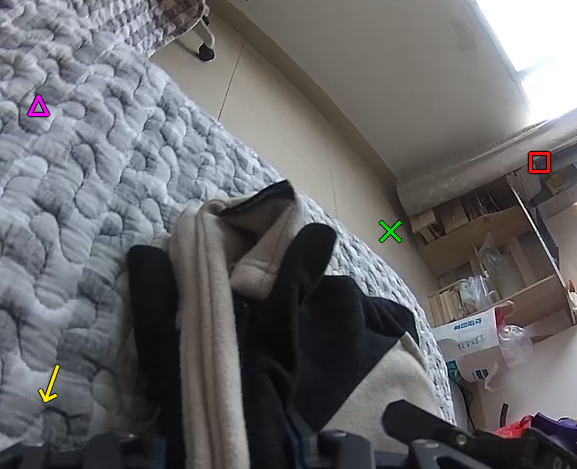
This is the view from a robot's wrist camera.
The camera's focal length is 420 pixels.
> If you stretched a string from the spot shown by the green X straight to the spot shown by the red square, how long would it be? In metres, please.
Roughly 1.16 m
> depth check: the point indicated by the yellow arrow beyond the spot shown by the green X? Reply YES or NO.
NO
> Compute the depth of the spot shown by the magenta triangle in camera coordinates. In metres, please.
Roughly 0.18 m
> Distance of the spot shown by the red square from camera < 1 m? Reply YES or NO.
NO
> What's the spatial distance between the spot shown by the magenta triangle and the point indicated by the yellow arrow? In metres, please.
Roughly 0.14 m
